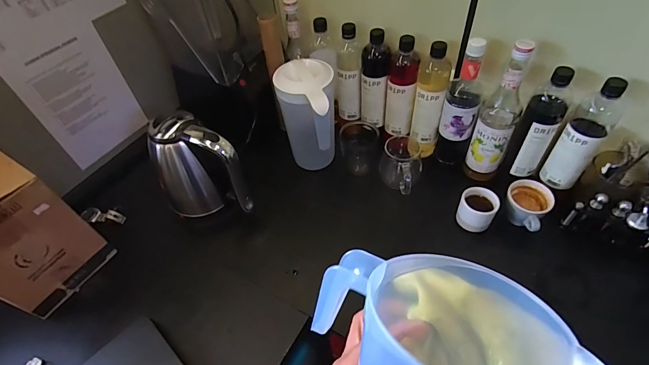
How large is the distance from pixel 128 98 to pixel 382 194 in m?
0.70

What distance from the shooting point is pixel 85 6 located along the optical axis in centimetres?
76.7

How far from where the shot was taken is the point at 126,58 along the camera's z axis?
88.8 cm

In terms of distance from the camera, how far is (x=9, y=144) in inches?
28.88

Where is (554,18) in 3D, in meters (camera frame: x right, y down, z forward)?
(0.401, -0.286, 0.615)

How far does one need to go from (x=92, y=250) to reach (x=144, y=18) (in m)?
0.58

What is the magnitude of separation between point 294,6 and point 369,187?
443 millimetres

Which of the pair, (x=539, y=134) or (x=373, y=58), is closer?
(x=539, y=134)

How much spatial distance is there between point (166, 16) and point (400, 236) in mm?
696

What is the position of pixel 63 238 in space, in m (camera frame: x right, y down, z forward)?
(-0.475, 0.103, 0.641)

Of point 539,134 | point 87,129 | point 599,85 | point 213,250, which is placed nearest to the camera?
point 599,85

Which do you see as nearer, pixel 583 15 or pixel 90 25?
pixel 583 15

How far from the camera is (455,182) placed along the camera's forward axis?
821 mm

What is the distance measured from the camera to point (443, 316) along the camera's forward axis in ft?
1.05

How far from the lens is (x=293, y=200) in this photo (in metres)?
0.85

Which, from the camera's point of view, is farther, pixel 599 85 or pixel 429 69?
pixel 429 69

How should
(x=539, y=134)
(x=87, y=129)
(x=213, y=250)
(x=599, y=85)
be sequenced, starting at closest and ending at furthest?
(x=599, y=85) < (x=539, y=134) < (x=213, y=250) < (x=87, y=129)

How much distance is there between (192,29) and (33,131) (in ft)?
1.35

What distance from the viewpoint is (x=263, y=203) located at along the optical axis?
32.23 inches

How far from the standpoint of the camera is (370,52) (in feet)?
2.47

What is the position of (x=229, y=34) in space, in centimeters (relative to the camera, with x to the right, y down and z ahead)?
(-20.8, -32.3, 77.0)

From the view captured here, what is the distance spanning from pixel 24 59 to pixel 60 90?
8.9 centimetres

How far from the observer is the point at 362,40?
2.580 ft
